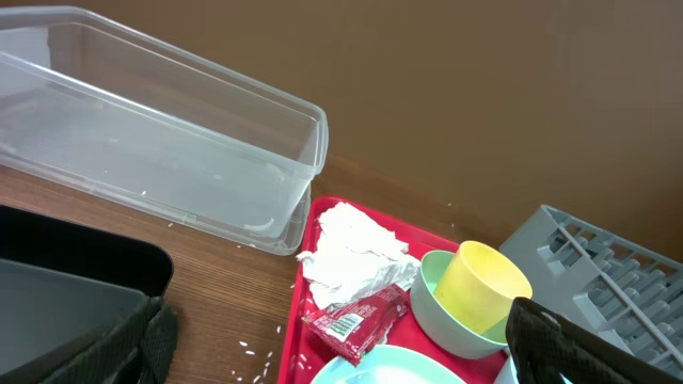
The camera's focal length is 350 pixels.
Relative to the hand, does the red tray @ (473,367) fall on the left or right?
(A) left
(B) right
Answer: B
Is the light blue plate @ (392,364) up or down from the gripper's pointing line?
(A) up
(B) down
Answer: B
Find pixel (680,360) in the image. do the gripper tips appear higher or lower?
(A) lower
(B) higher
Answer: B
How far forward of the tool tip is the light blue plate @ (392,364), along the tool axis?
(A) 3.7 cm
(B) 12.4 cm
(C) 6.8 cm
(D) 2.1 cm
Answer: B
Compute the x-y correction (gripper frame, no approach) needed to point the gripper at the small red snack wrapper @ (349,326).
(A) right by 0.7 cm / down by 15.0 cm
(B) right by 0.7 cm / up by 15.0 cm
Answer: A
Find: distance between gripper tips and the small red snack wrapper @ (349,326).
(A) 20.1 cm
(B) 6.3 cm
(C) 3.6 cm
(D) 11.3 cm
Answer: A
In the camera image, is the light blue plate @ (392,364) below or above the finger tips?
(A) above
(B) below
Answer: B
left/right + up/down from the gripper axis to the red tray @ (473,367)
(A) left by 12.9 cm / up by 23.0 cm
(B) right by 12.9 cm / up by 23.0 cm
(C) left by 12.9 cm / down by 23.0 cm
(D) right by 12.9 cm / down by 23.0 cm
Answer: D
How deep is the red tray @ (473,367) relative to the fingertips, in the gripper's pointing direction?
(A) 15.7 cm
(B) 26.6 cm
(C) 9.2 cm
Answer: A
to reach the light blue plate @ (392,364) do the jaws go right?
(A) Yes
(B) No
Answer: A
